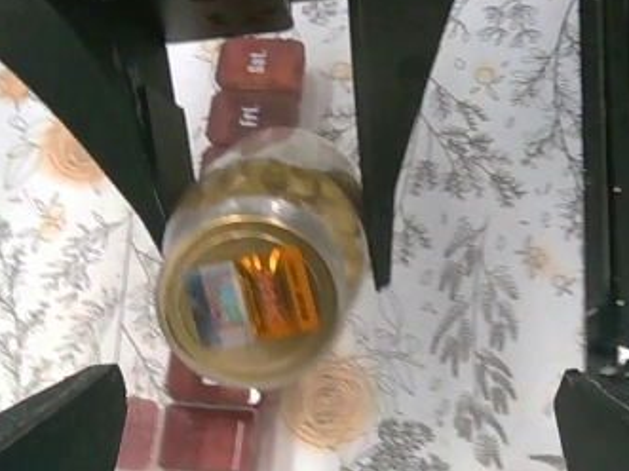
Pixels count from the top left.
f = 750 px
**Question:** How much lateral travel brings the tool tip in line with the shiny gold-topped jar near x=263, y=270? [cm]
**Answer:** 1.6 cm to the left, approximately.

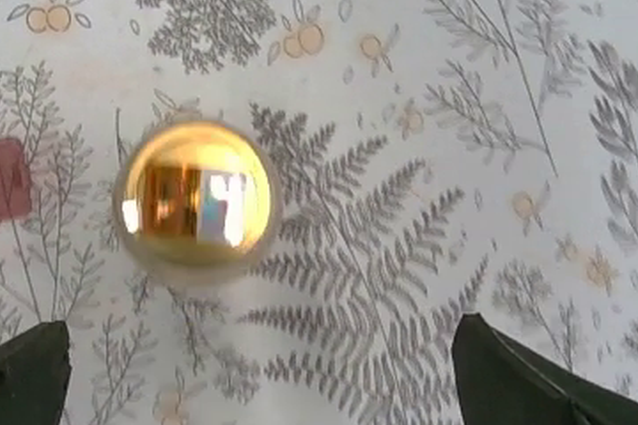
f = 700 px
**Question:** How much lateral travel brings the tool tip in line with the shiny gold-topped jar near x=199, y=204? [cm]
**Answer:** 1.6 cm to the left, approximately.

